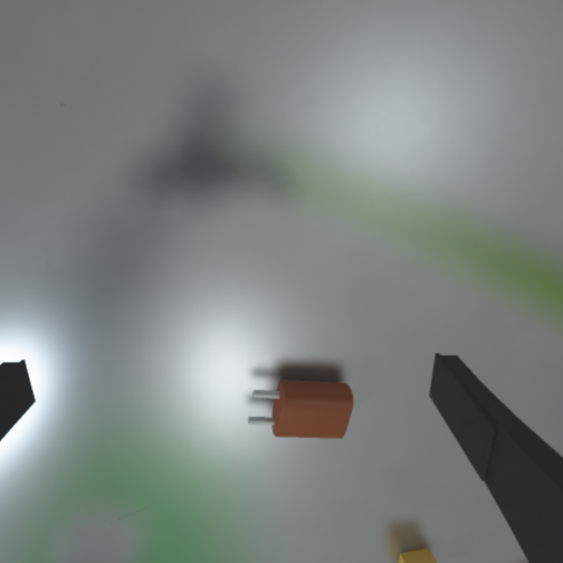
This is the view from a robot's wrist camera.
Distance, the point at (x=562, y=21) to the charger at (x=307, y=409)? 8.5 inches
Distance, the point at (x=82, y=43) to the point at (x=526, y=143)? 8.0 inches
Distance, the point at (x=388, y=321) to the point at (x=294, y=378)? 2.5 inches
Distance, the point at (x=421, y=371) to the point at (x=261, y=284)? 4.6 inches
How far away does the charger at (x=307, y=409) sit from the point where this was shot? 8.5 inches
